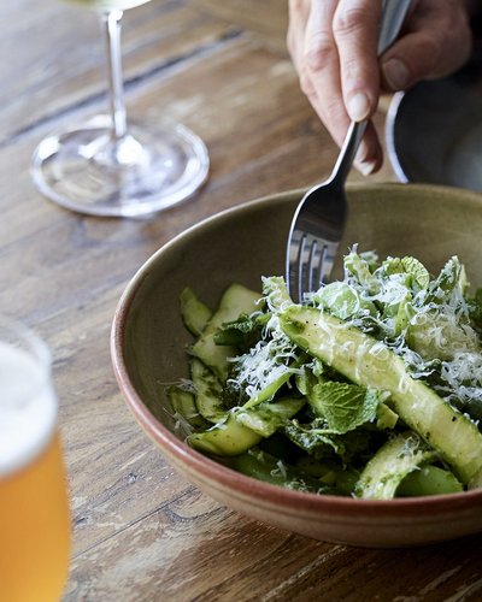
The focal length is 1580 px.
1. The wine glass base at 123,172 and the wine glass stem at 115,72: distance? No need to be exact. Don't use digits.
forty-seven millimetres
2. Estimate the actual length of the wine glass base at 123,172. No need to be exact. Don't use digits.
eighty-two millimetres
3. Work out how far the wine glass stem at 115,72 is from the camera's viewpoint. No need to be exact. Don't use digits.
seven hundred eighteen millimetres
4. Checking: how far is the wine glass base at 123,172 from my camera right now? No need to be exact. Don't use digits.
seven hundred thirty-two millimetres
